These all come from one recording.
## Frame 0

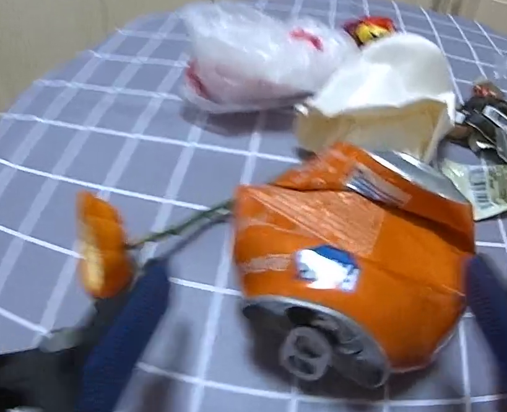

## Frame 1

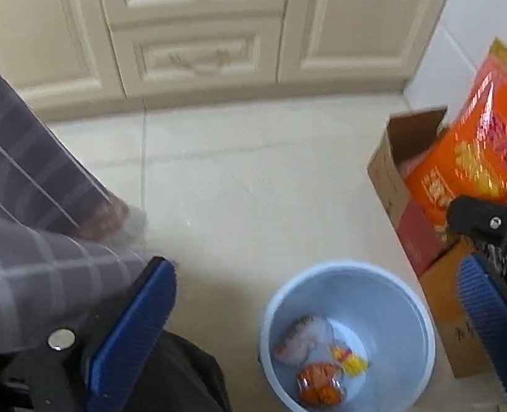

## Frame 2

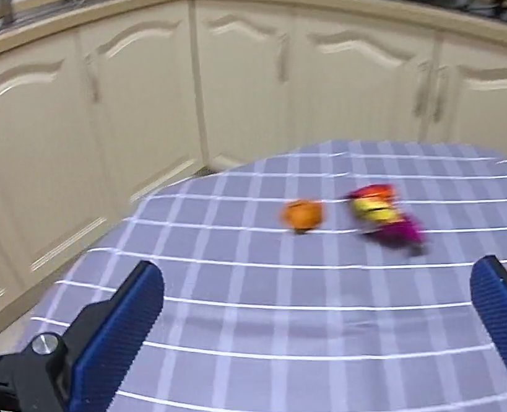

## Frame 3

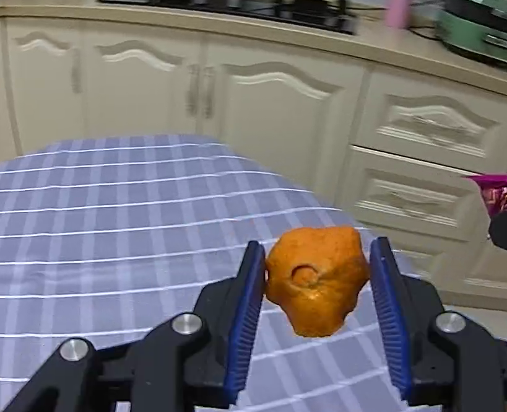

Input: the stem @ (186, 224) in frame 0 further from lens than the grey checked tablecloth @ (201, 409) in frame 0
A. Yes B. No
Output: A
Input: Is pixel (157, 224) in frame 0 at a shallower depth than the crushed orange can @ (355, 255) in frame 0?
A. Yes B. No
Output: B
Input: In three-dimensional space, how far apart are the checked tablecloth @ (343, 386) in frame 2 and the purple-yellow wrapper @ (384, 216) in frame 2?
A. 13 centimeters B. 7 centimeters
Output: A
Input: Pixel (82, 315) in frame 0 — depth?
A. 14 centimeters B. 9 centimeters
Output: A
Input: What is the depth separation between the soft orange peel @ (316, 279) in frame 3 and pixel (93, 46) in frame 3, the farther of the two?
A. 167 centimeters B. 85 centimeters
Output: B
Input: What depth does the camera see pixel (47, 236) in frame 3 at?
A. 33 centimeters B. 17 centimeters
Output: A
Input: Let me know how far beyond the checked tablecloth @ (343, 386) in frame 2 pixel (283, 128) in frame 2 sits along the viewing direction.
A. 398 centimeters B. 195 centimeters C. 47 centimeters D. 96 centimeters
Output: D
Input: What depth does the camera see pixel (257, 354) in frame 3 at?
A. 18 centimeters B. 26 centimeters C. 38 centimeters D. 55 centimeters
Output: B
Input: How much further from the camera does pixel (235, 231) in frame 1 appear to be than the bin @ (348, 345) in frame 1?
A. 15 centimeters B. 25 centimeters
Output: A
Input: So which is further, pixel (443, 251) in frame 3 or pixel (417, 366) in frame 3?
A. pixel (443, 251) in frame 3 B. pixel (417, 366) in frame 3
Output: A
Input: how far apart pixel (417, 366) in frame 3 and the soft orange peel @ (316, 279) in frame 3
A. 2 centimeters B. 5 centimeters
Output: B
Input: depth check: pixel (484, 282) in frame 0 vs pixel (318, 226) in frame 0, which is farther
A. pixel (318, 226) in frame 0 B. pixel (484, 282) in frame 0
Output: A
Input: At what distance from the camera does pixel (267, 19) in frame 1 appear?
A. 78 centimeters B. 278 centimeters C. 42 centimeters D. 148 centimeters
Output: A
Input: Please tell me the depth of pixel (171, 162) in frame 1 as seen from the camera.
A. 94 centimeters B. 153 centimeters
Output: A
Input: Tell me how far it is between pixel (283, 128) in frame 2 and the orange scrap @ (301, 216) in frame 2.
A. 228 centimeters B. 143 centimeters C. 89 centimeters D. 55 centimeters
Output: C
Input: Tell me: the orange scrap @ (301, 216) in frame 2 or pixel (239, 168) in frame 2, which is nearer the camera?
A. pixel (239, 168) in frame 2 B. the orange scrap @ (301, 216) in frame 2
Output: B
